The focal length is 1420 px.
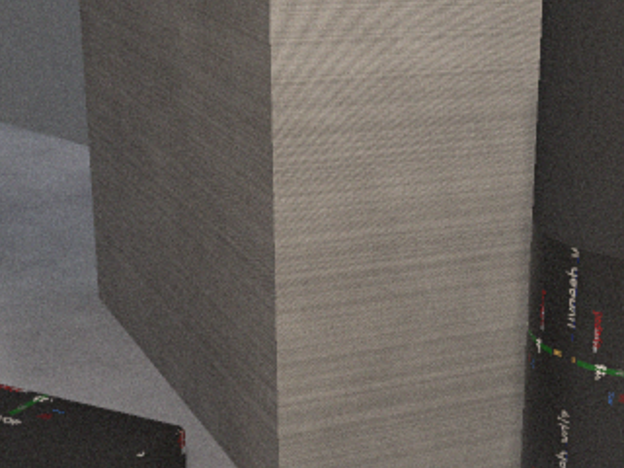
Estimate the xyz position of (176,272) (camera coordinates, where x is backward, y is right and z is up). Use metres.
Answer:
(-0.692, -0.064, -0.018)

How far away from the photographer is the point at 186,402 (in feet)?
2.312

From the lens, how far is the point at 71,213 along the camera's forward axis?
102.7cm

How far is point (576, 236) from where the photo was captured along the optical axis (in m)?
0.433

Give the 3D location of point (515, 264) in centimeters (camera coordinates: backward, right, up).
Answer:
(-59.9, 8.6, -1.3)

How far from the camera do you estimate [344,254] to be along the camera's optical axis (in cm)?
56.8

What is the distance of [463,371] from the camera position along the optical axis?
0.604m

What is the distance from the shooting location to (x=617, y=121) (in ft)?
1.356

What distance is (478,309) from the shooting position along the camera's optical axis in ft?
1.963

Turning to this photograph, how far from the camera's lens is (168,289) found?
0.709m

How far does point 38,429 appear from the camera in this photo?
619 mm

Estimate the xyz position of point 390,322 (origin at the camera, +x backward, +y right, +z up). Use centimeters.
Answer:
(-58.4, 3.2, -3.6)
